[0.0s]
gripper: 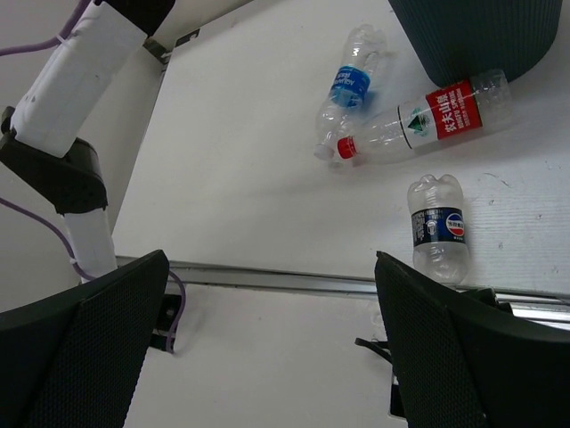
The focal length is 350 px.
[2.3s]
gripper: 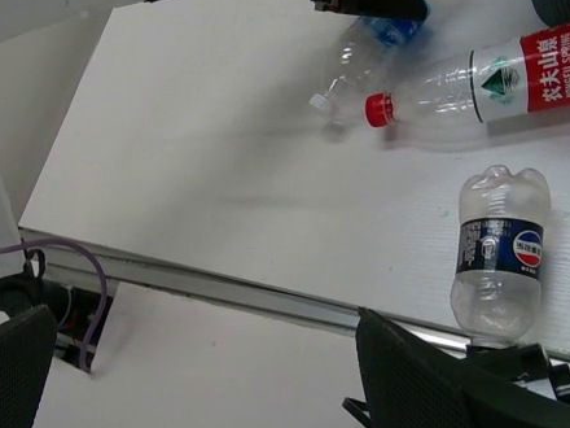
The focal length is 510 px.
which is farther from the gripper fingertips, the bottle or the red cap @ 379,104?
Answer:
the red cap
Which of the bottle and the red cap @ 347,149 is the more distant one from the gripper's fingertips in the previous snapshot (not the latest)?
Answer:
the red cap
